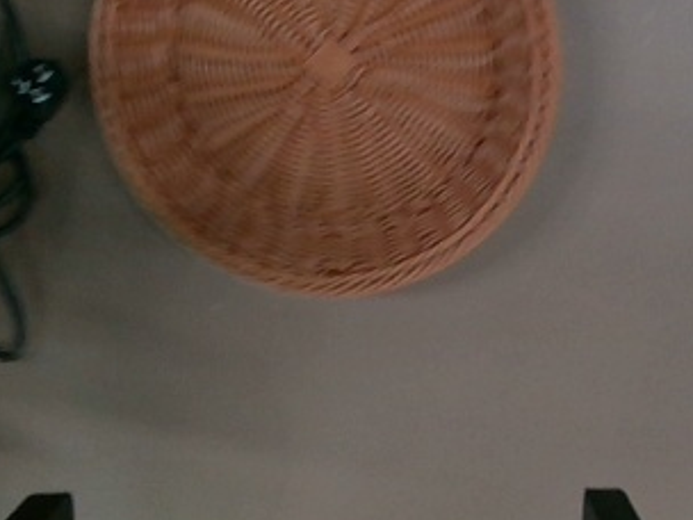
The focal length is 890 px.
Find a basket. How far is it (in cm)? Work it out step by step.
Location: (327, 65)
Edge pixels: (92, 60), (559, 60)
Span in the image = 559 - 92 = 467 px
Physical span: about 29.8 cm
Depth = focal length * physical span / span in the image = 890 * 29.8 / 467 = 56.8 cm
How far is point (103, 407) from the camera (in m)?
0.664
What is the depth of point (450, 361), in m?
0.638
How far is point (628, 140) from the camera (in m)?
0.600
